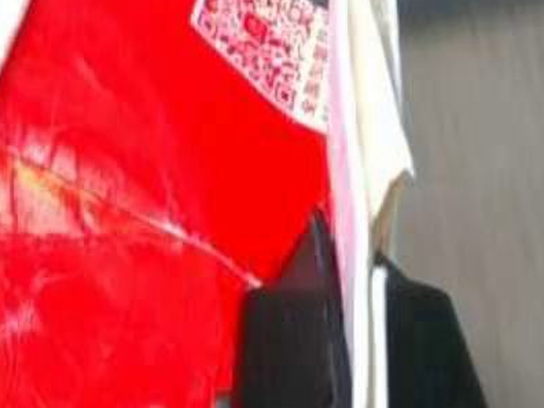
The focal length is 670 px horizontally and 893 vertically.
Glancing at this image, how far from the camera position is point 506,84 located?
461 millimetres

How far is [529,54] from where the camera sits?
47.4 centimetres

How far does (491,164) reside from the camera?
0.420 m

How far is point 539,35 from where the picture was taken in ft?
1.587

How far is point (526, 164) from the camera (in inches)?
16.31
